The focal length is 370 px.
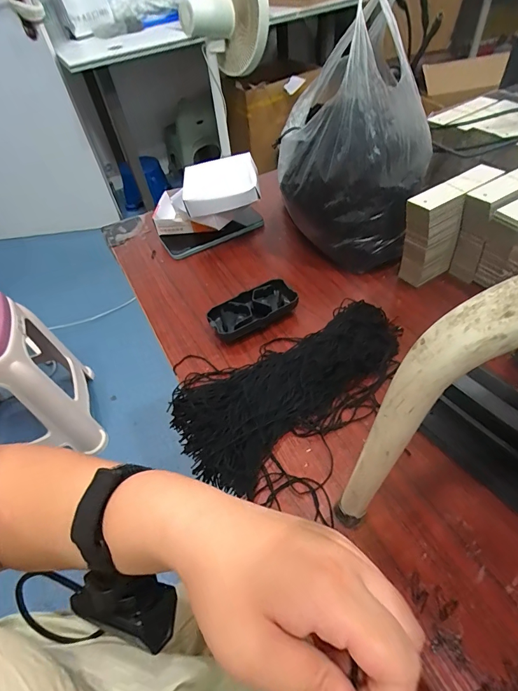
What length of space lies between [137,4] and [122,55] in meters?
0.589

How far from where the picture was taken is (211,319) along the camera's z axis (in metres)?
0.445

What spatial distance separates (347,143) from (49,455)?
0.425 m

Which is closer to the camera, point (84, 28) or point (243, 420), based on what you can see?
point (243, 420)

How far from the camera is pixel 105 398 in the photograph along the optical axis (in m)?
1.344

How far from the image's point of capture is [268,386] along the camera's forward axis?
377 millimetres

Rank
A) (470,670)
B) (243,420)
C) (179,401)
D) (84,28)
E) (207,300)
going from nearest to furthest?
(470,670), (243,420), (179,401), (207,300), (84,28)

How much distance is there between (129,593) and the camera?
23.4 cm

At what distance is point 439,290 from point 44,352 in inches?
49.62

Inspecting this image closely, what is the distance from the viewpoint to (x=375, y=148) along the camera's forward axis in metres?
0.417

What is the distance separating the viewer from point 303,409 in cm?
37.1

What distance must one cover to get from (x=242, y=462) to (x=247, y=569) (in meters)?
0.173

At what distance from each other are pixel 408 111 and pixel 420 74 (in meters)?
2.270

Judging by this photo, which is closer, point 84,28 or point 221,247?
point 221,247

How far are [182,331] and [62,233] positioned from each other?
2.007 m

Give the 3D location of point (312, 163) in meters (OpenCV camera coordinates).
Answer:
(0.063, -0.217, 0.444)

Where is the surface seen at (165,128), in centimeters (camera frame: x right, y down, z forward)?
(-50.6, -117.9, 202.6)

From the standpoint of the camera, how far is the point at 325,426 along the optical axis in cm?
37.0

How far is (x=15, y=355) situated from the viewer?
903 millimetres

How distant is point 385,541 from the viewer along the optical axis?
30.1cm

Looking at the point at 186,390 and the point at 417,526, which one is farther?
the point at 186,390

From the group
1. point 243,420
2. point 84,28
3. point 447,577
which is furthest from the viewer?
point 84,28

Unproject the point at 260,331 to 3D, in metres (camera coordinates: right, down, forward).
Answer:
(0.002, -0.017, 0.460)
